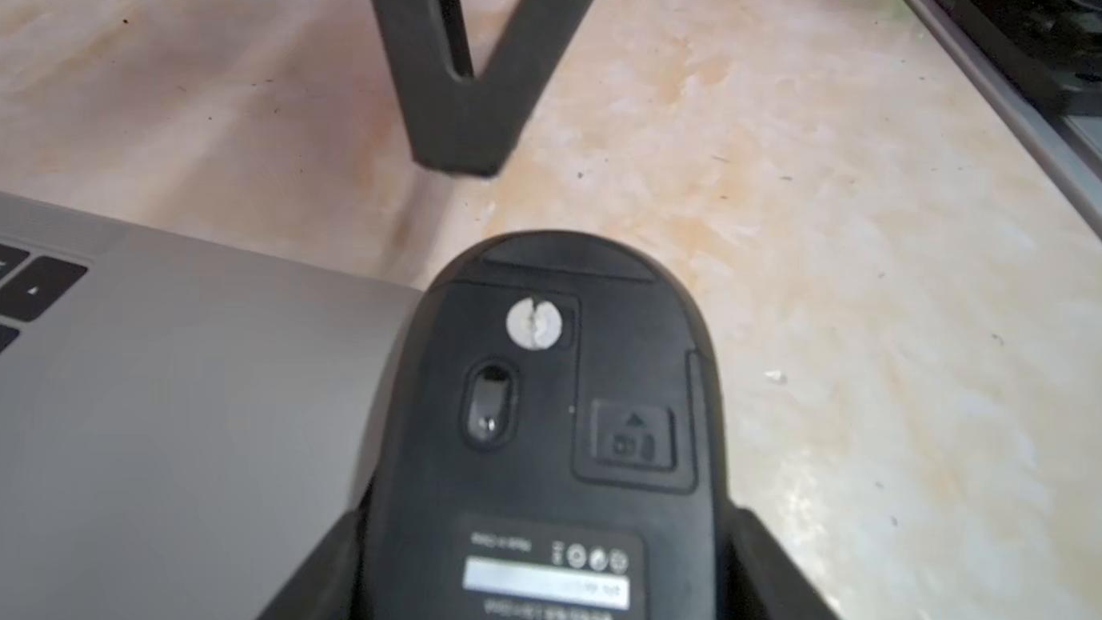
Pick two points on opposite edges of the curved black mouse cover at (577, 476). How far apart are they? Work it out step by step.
Actual size: about 5.3 cm
Opposite edges: (376, 476), (725, 477)
Apparent size = sqrt((725 - 376)^2 + (477 - 476)^2) = 349 px
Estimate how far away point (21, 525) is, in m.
0.094
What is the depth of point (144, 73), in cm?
21.7
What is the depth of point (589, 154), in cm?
18.5
